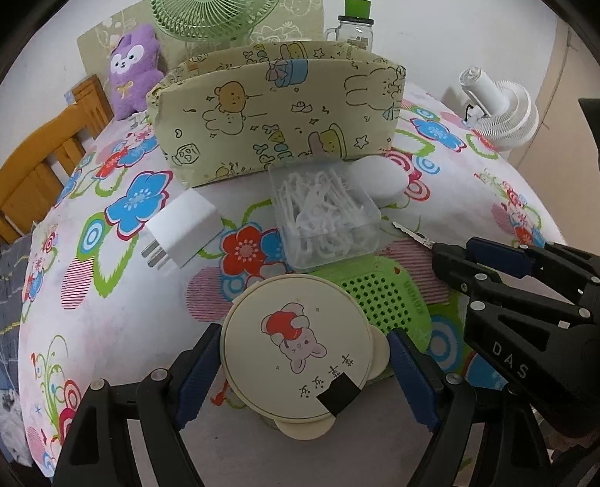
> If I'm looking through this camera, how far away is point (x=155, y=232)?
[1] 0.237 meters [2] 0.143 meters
[2]
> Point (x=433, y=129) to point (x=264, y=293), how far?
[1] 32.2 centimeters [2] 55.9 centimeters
[1]
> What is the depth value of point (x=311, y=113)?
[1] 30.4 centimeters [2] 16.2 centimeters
[2]
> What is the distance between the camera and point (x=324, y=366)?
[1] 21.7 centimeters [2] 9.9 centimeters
[2]
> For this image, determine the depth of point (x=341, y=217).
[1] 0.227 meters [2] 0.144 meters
[2]
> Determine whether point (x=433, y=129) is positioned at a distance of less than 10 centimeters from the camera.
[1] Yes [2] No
[2]
